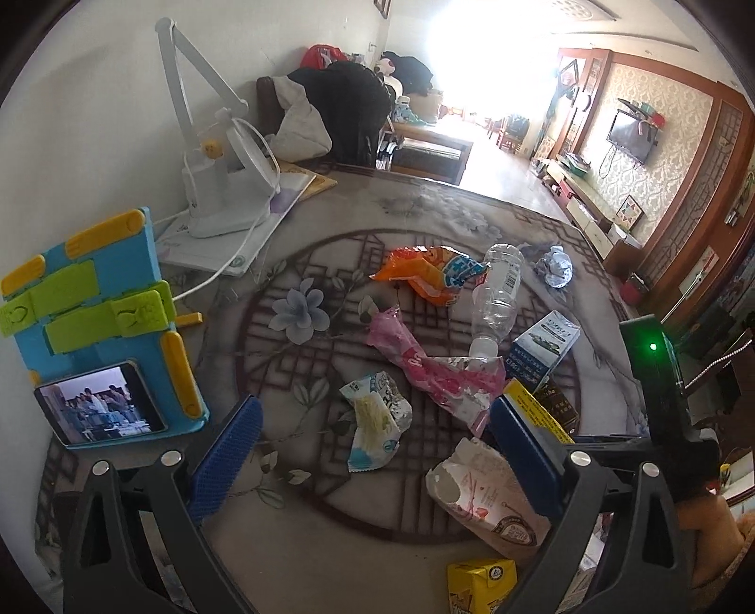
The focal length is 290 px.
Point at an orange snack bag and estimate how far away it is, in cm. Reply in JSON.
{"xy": [436, 274], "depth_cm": 32.7}
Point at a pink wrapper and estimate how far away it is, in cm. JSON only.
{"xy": [465, 387], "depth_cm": 25.2}
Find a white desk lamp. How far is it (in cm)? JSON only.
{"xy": [229, 199], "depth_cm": 39.2}
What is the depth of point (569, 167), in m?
2.686
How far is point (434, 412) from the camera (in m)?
0.271
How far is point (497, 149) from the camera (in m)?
3.737
